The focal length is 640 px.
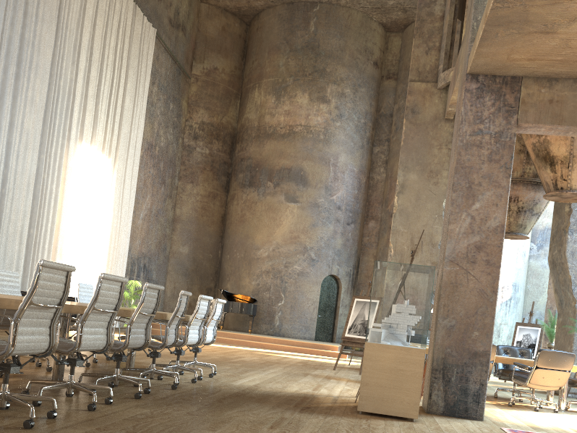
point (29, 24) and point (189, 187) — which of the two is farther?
point (189, 187)

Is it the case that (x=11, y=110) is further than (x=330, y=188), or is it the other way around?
(x=330, y=188)

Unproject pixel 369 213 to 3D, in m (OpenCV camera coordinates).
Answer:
(2.88, -0.09, 22.98)

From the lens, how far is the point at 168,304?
71.1 feet

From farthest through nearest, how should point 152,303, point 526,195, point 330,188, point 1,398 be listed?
1. point 330,188
2. point 526,195
3. point 152,303
4. point 1,398

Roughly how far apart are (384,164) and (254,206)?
16.3 ft

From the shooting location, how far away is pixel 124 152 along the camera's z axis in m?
17.3

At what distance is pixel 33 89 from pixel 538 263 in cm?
1674

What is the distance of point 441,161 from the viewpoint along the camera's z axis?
14452 millimetres

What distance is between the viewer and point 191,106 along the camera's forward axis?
22828 millimetres

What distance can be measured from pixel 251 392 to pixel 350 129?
1635cm

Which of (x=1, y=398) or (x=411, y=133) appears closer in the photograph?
(x=1, y=398)

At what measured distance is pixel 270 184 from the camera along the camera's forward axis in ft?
71.2

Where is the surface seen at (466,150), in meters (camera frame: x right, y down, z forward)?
(2.00, -0.73, 7.42)

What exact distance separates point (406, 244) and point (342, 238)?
7601mm

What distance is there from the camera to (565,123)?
7.32 m

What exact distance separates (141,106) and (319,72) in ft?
21.8

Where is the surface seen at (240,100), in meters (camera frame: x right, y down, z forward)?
(-1.78, -4.21, 24.13)

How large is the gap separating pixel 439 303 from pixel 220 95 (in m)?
17.6

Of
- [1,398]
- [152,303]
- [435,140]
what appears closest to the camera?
[1,398]

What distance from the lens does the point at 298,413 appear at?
5.66 metres

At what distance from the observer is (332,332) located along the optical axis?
2154 cm

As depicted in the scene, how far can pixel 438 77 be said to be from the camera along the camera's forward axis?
1478 centimetres
